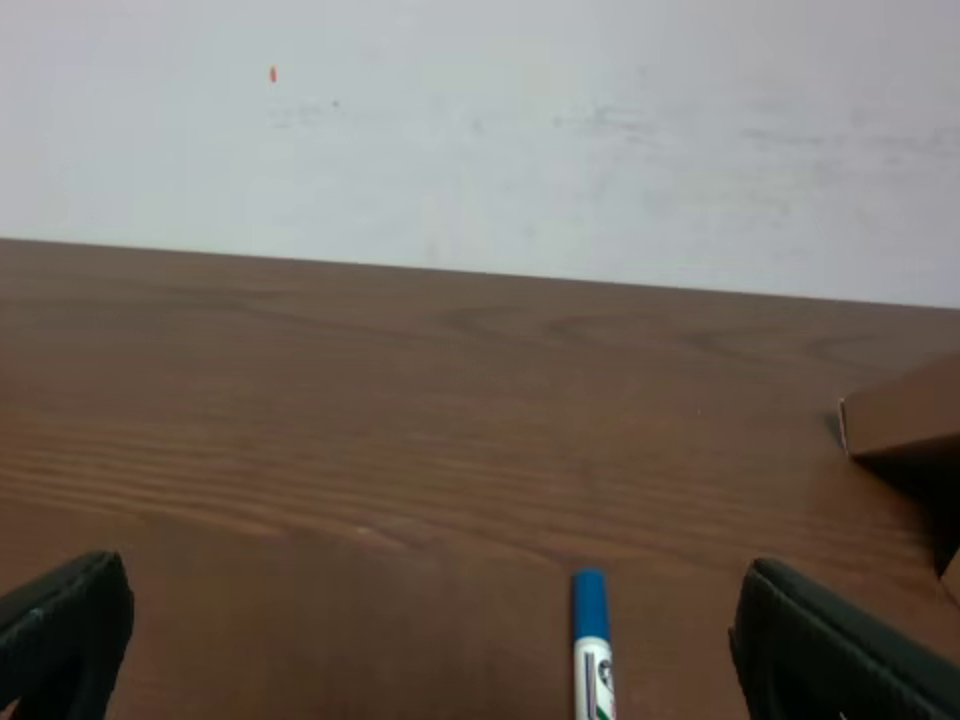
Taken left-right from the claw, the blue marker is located 6.7 cm to the right.
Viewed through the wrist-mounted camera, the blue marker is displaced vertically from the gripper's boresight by 14.8 cm down.
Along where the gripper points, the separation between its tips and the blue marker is 11.0 cm.
